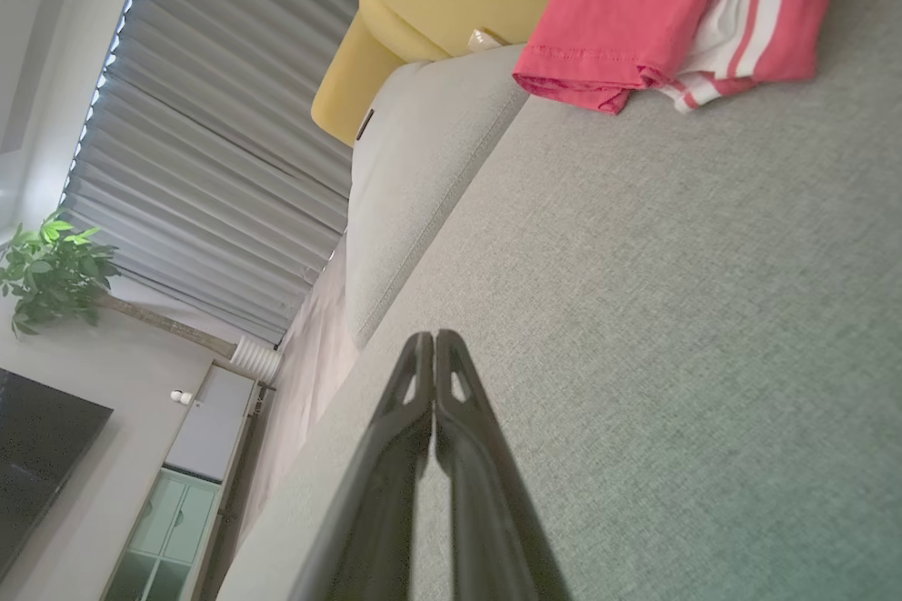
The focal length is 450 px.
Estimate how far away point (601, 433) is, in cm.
17.0
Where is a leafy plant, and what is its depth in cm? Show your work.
Location: (55, 267)
Opposite edges: (29, 333), (74, 232)
Span in the image = sqrt((74 - 29)^2 + (333 - 232)^2) = 111 px
Real span ≈ 73.9 cm
Depth = focal length * real span / span in the image = 450 * 73.9 / 111 = 299.6 cm
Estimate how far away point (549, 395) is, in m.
0.200
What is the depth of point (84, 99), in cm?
311.0
